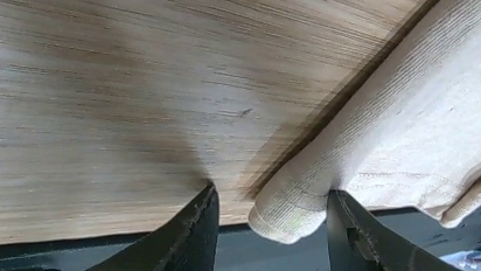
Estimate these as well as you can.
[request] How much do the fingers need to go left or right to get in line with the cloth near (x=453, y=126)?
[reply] From here, 0.065 m to the right.
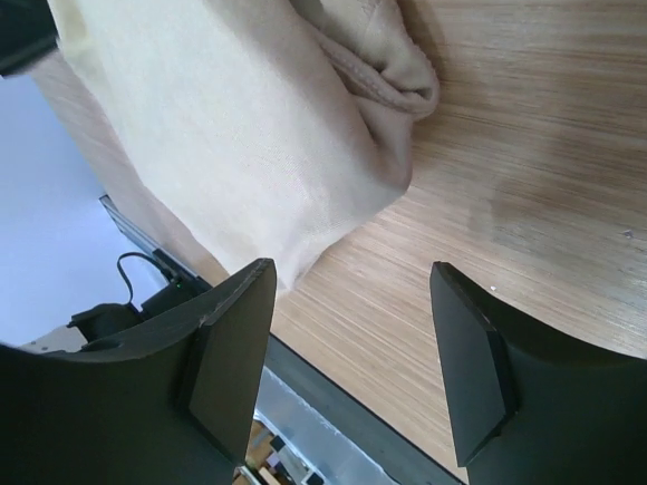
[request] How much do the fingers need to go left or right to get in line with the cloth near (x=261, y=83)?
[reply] From here, 0.029 m to the left.
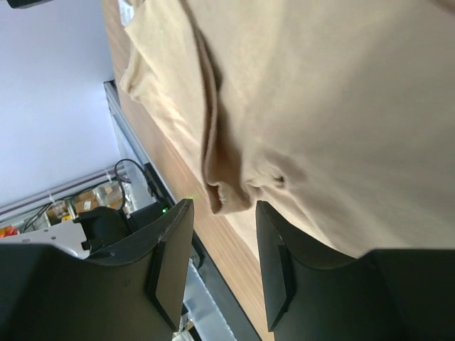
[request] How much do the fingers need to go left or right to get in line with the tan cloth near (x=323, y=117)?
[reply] From here, 0.047 m to the right.
